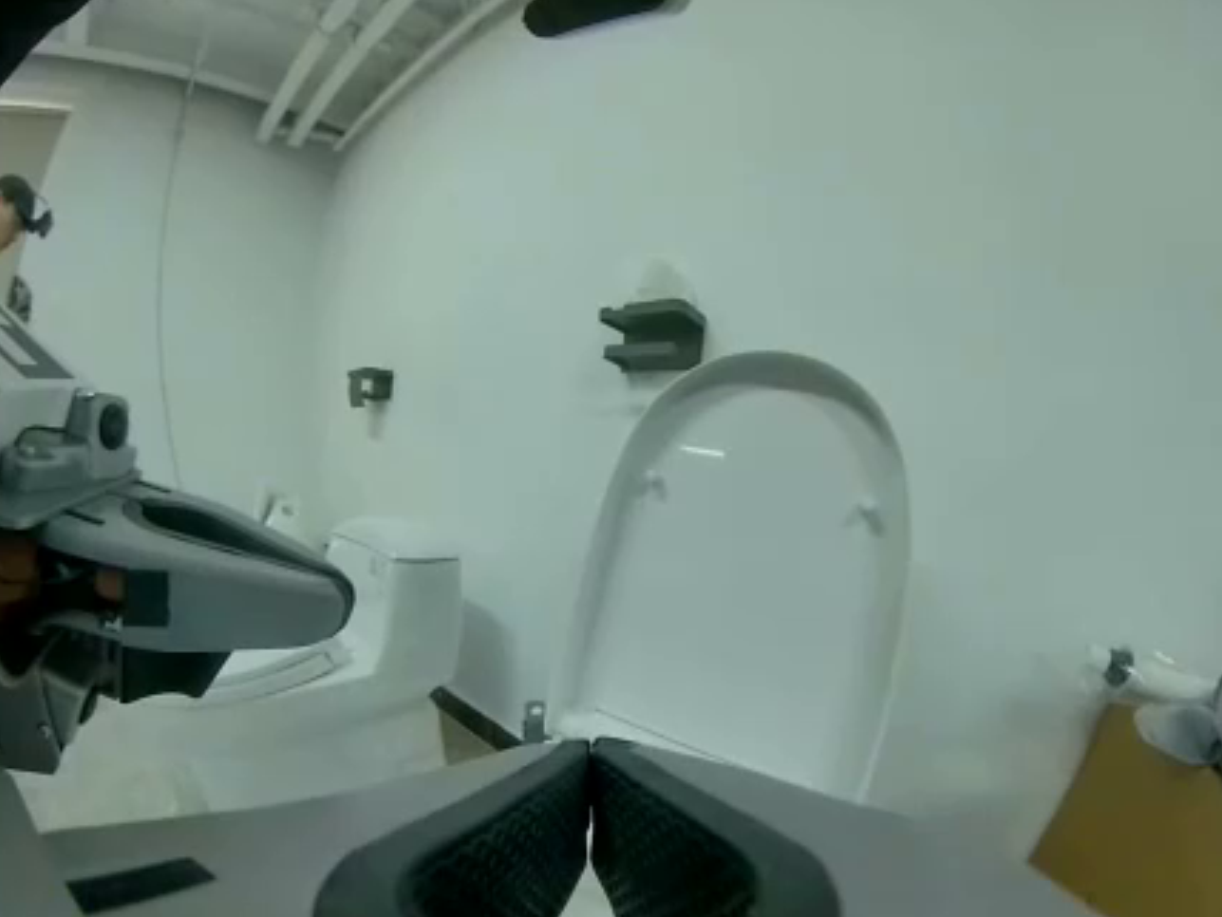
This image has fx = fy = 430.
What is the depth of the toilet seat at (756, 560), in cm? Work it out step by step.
Actual span ≈ 37.4 cm
Opposite edges: (597, 524), (905, 594)
Span in pixels = √((905 - 597)² + (594 - 524)²) = 316 px
Depth = focal length × actual span / span in pixels = 430 × 37.4 / 316 = 50.9 cm
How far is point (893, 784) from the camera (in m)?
0.54
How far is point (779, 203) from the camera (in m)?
0.64
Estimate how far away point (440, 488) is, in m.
1.31
